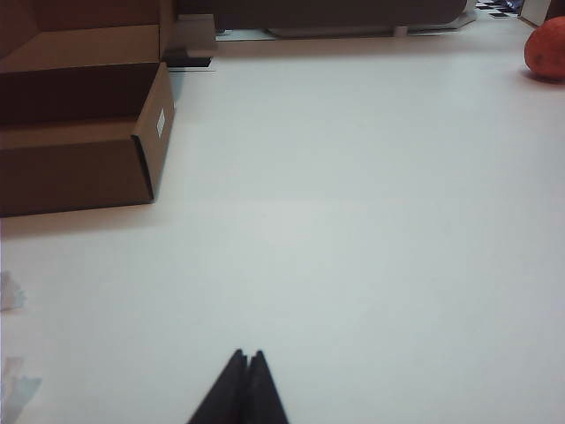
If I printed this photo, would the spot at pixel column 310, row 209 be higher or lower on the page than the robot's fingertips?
Higher.
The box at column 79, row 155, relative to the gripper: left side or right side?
Left.
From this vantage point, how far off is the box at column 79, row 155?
0.30 m.
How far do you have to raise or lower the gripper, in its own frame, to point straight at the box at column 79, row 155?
0.04 m down.
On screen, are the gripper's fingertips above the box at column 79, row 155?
No.
